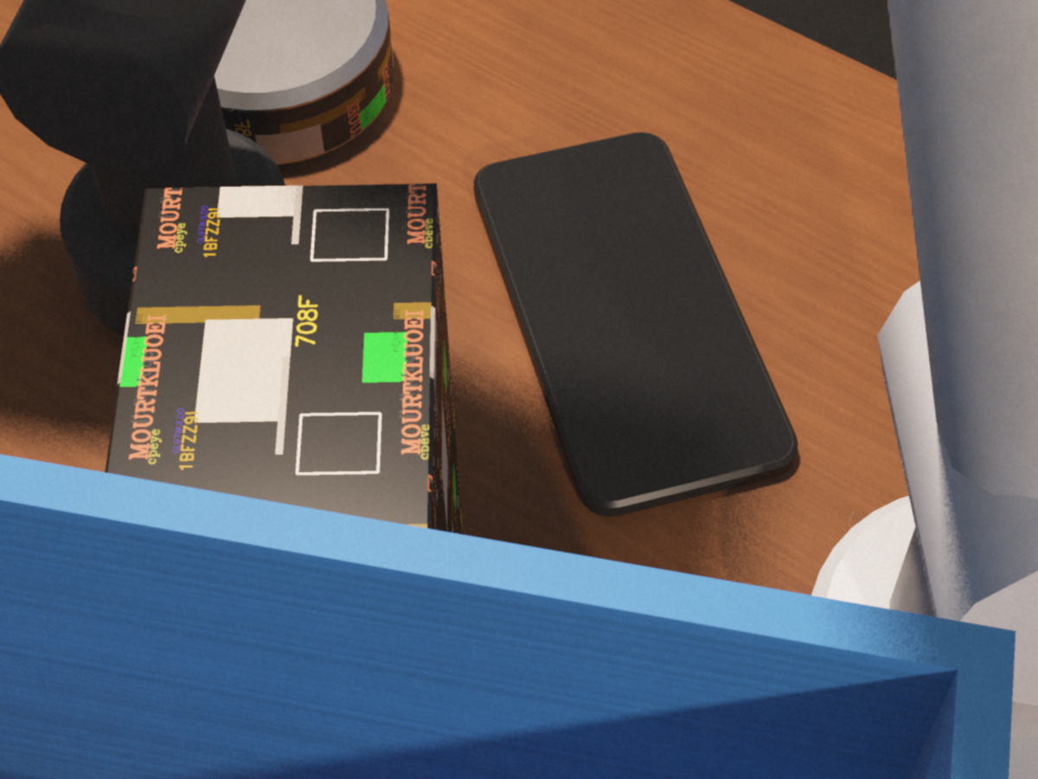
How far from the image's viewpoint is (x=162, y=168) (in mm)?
515

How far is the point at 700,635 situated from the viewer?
0.26 m

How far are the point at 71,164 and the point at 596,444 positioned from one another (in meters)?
0.22

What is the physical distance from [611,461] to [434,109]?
0.17 m

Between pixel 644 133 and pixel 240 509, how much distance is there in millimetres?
360

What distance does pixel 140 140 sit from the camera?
1.601 ft

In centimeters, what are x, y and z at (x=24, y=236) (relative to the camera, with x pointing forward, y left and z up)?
(59.3, 16.8, 5.2)

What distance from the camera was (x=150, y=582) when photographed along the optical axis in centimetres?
28.8

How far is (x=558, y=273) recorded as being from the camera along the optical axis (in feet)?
1.87

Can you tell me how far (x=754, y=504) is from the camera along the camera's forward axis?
1.736ft

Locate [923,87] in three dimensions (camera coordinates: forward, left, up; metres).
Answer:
(0.276, -0.064, 0.048)

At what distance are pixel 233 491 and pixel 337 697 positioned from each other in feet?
0.18

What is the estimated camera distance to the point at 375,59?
1.961 feet

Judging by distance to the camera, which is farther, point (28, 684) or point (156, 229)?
point (156, 229)

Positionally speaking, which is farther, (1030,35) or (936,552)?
(936,552)

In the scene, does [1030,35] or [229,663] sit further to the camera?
[229,663]

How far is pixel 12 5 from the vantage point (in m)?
0.66
